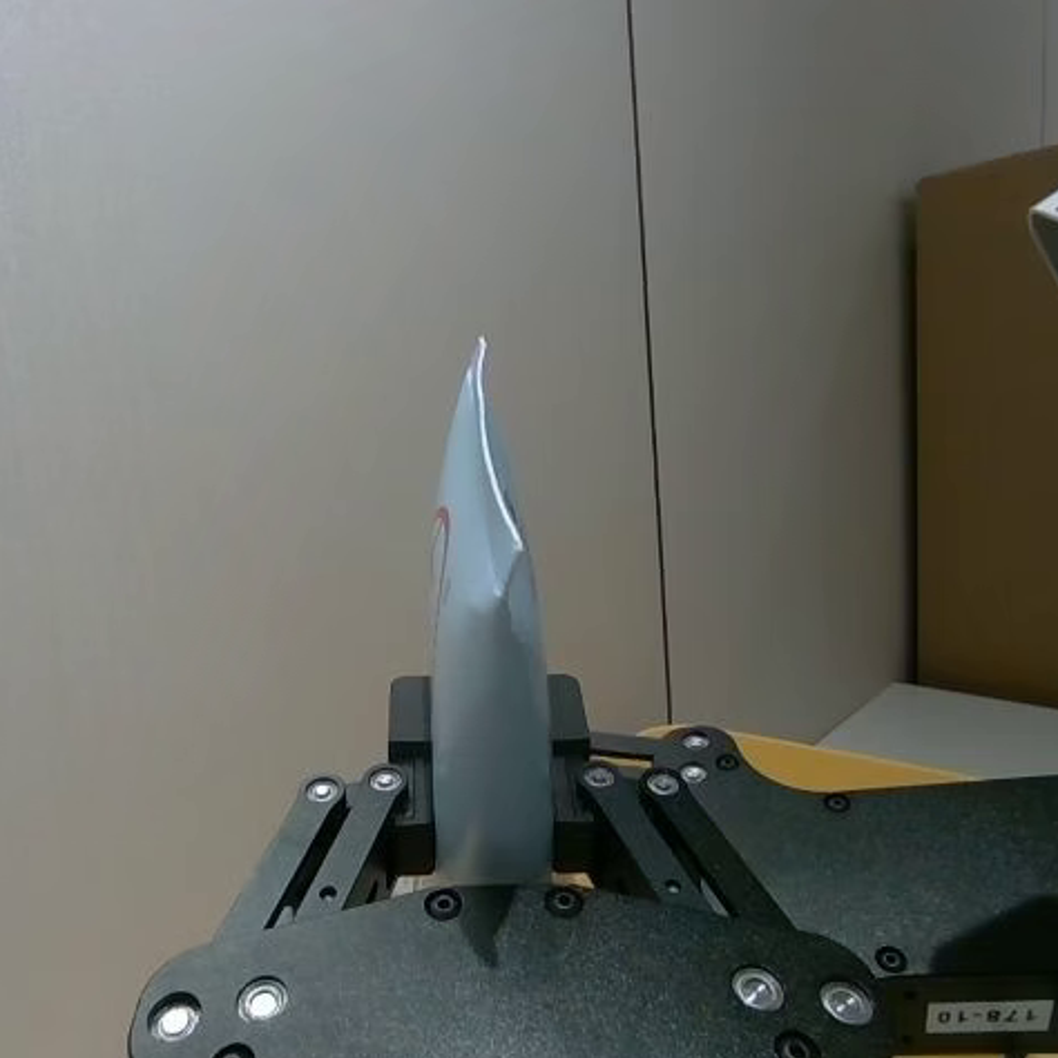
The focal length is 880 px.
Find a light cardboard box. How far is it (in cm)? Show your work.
Position in the image: (1045, 485)
Opposite edges: (1043, 150), (1043, 701)
Size in pixels = 701 - 150 = 551 px
Real size ≈ 50.4 cm
Distance = focal length · real size / size in pixels = 880 · 50.4 / 551 = 80.5 cm
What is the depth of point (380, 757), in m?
0.446
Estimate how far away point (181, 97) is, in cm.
34.9
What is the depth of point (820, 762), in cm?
52.6
